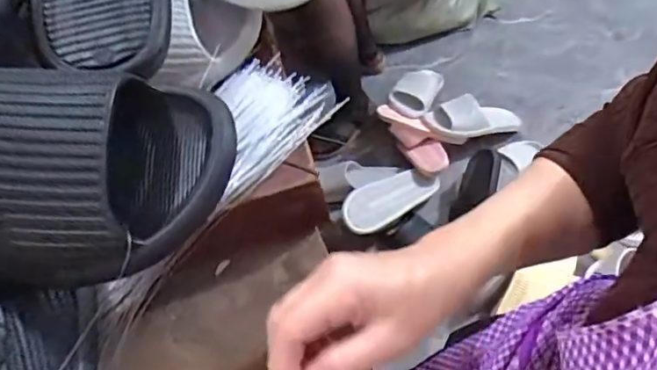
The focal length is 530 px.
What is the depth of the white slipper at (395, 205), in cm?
129.0
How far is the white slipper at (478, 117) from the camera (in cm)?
143.4
